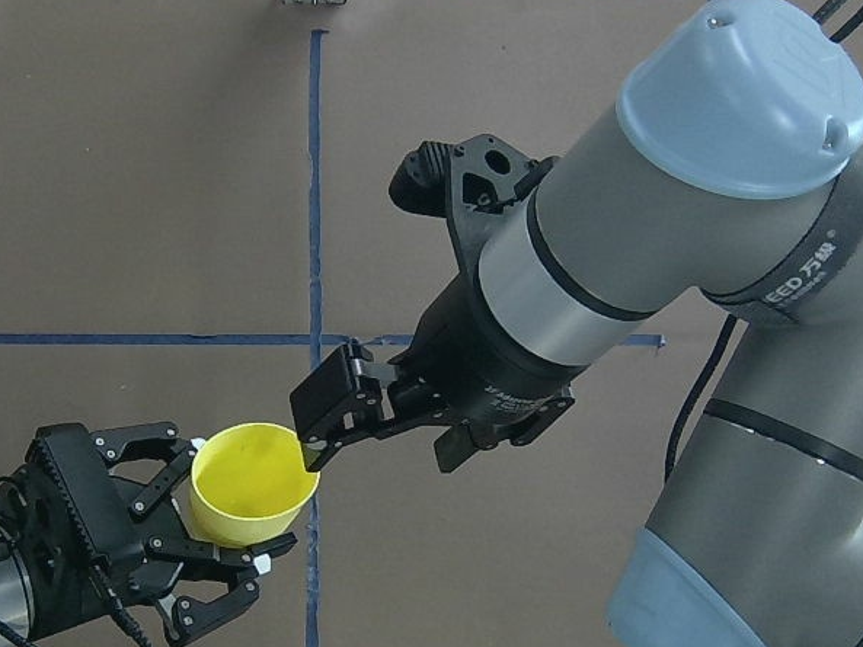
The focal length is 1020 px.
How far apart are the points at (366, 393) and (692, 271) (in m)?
0.166
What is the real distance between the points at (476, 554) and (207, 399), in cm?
26.5
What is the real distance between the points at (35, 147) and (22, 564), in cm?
57.0
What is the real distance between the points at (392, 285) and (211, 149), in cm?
22.6
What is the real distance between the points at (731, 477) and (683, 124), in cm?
14.0
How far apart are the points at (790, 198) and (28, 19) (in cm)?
88.5
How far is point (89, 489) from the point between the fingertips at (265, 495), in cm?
18.0
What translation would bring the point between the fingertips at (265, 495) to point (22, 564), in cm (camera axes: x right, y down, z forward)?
-11.9, 3.3, -13.4
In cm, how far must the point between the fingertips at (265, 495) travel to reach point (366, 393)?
19.3
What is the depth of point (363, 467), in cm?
85.6
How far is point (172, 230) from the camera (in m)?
0.937
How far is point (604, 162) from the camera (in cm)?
38.4
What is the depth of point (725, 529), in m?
0.404
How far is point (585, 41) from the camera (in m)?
1.022
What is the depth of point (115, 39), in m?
1.021
